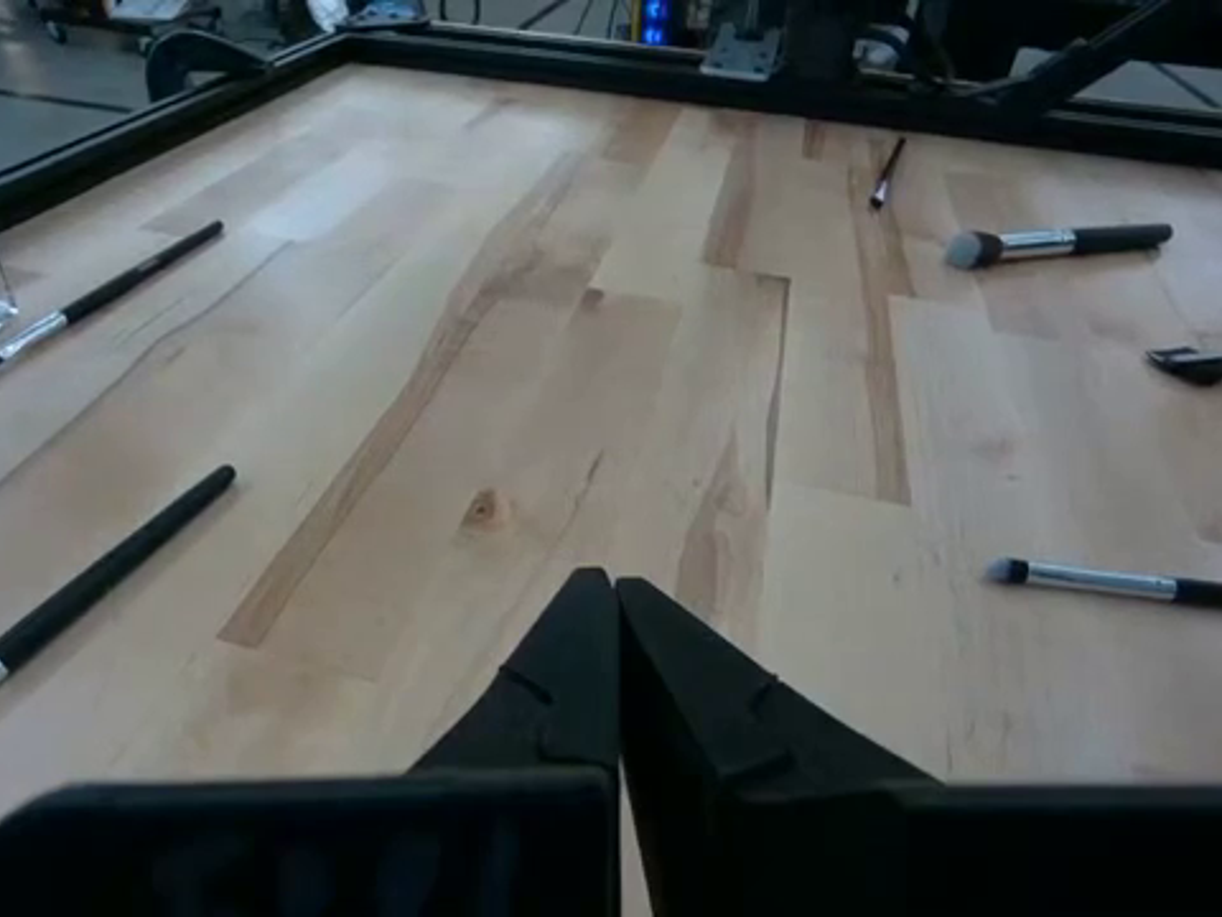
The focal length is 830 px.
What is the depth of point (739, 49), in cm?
63.7
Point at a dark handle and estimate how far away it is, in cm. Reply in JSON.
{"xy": [95, 582], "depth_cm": 21.3}
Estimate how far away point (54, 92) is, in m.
3.178
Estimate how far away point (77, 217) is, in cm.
40.0
